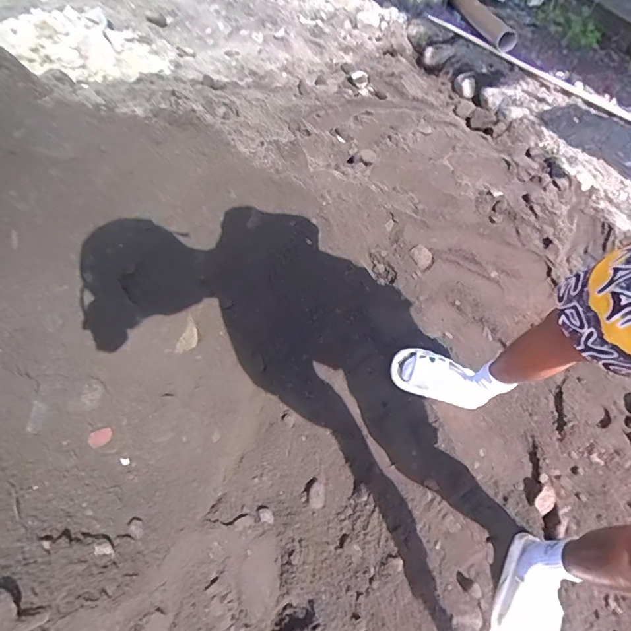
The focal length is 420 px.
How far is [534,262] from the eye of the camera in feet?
5.00

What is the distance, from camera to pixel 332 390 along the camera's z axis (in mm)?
1063

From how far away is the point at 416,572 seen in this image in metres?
0.84

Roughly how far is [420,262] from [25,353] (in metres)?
1.16

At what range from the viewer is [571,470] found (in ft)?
3.56

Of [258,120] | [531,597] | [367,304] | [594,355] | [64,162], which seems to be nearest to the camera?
[594,355]

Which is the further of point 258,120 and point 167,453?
point 258,120

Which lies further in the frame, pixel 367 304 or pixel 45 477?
pixel 367 304

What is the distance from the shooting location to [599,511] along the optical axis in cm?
103.5

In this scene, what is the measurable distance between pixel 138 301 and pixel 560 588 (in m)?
1.00

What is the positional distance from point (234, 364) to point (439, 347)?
59.5 centimetres

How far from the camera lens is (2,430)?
1.963 ft

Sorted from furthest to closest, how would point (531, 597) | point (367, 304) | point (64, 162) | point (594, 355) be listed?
point (367, 304) > point (531, 597) > point (64, 162) > point (594, 355)

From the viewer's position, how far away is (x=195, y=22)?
2148mm

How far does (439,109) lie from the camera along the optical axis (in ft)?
7.01

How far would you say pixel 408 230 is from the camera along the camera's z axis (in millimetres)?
1509

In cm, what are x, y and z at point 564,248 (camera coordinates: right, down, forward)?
(93.8, -25.2, 159.4)

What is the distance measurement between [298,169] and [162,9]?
58.41 inches

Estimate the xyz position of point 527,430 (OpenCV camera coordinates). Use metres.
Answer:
(0.563, 0.305, 1.127)

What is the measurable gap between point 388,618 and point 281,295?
72.3 cm

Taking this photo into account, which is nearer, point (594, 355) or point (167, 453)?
point (594, 355)

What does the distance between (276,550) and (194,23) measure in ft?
7.85

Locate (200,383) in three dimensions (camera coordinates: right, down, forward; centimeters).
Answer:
(-22.2, 13.2, 81.6)
